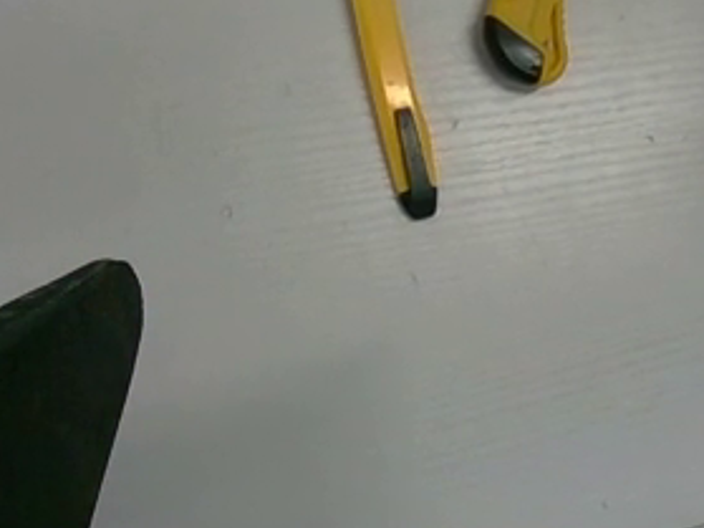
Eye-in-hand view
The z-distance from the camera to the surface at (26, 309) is 5.0in.
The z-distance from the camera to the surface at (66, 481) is 5.2in.
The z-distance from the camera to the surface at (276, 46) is 13.3in.
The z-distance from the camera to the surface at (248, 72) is 13.3in.
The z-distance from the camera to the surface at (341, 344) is 13.4in.
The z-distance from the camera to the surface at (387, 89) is 13.2in.
